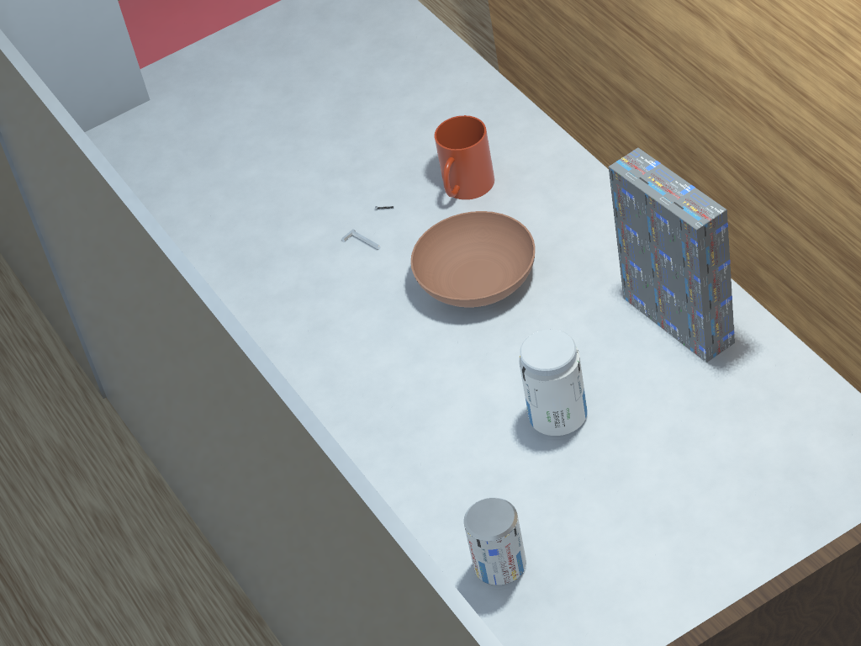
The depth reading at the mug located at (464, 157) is 3.3 m.
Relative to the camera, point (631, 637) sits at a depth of 2.7 m.
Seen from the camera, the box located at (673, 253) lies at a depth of 2.9 m.
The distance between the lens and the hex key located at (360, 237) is 3.3 m.
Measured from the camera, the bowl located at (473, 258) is 3.2 m away.
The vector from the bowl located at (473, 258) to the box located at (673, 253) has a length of 0.4 m.
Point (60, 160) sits 3.1 m from the camera.
